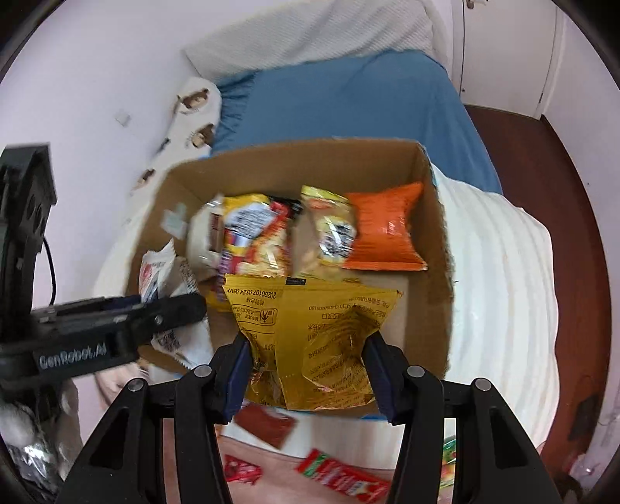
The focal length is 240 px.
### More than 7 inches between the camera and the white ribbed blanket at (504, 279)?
Yep

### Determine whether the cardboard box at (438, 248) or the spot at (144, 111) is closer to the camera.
cardboard box at (438, 248)

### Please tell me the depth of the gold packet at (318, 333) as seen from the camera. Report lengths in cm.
10

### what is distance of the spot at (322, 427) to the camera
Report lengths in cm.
24

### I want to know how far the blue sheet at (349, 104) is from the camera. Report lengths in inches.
34

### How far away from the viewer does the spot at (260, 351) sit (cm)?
10

